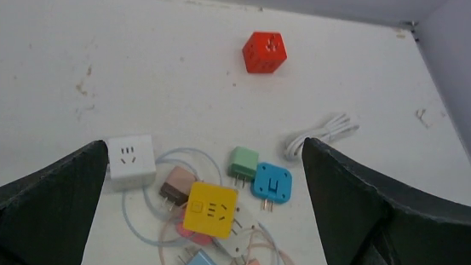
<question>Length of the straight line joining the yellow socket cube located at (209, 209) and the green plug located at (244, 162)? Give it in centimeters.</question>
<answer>12.8 cm</answer>
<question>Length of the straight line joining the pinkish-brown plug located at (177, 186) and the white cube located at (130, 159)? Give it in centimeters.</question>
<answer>8.2 cm</answer>
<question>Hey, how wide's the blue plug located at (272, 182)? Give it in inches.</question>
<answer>2.5 in</answer>
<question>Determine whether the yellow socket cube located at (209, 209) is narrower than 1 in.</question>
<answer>Nope</answer>
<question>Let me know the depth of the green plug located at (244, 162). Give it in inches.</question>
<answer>20.6 in</answer>
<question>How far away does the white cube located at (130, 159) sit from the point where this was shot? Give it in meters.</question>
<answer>0.438 m</answer>
